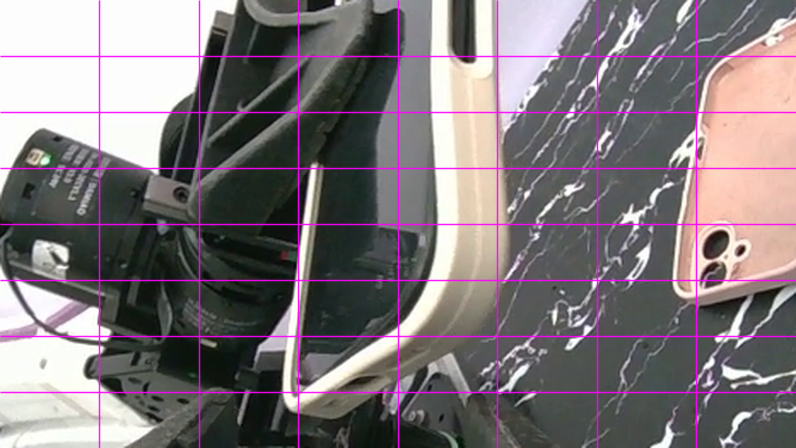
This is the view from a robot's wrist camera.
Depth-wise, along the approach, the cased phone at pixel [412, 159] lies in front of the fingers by 0.6 inches.
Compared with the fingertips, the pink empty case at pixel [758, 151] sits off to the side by 7.7 inches right.
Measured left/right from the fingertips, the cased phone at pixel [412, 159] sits 0.5 inches right.
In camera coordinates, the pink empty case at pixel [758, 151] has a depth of 14.4 inches.
